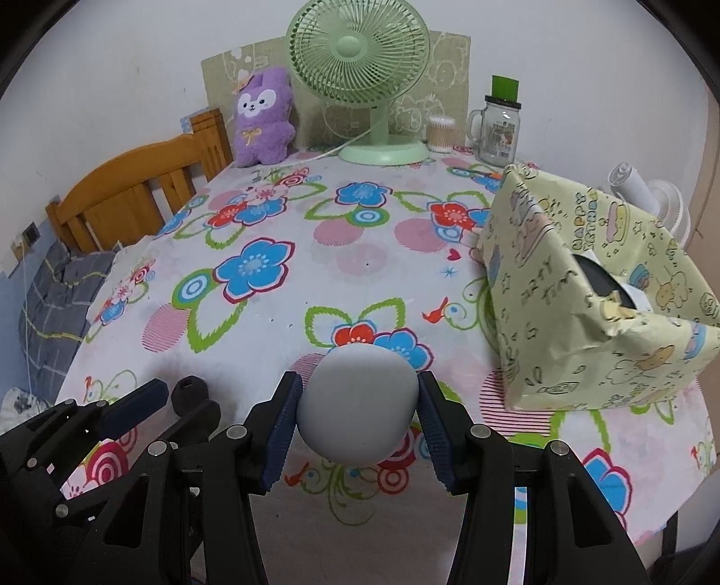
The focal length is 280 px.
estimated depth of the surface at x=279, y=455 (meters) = 0.079
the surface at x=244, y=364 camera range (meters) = 0.183
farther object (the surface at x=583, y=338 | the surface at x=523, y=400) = surface at x=523, y=400
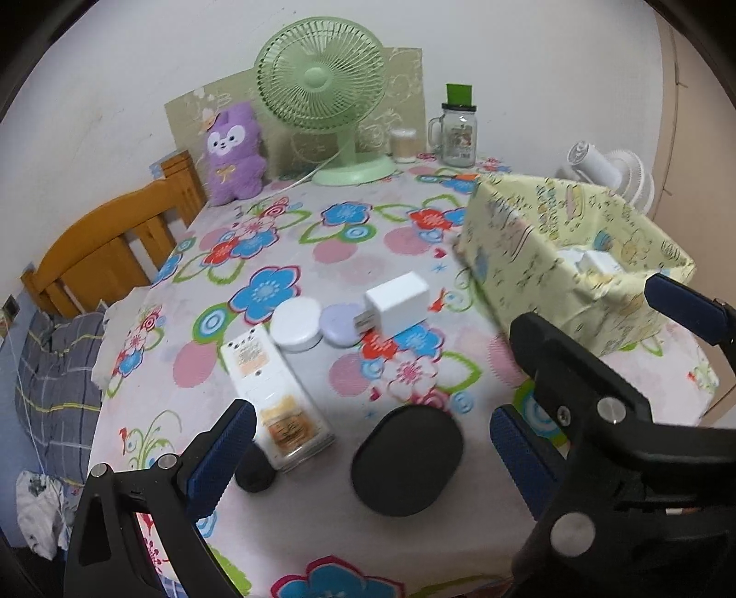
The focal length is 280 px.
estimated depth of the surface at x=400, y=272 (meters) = 0.285
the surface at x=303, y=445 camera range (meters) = 0.157
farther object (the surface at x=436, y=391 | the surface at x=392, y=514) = surface at x=436, y=391
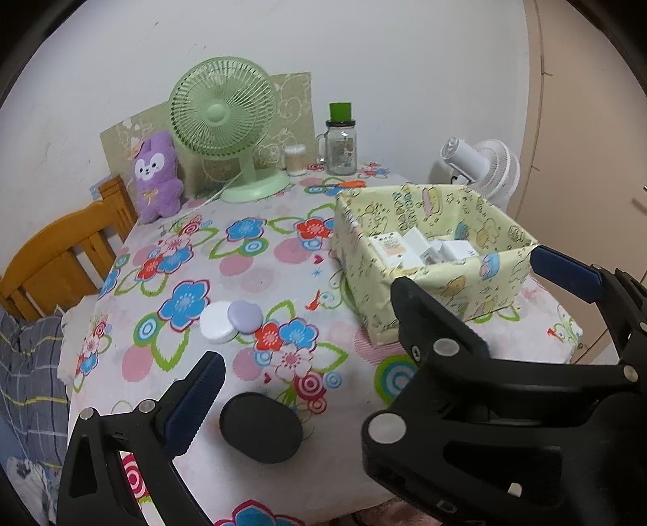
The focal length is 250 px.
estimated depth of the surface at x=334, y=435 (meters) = 0.178
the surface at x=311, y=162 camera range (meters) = 0.662
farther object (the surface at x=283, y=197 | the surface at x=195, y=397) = surface at x=283, y=197
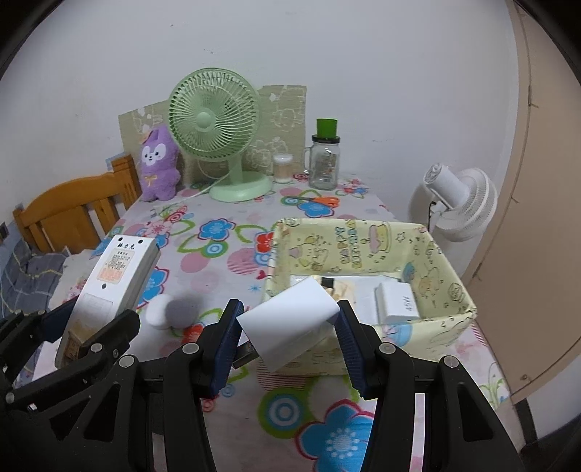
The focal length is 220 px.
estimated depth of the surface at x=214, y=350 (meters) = 0.076
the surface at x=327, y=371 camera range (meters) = 0.191
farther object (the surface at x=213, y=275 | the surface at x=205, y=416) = surface at x=213, y=275
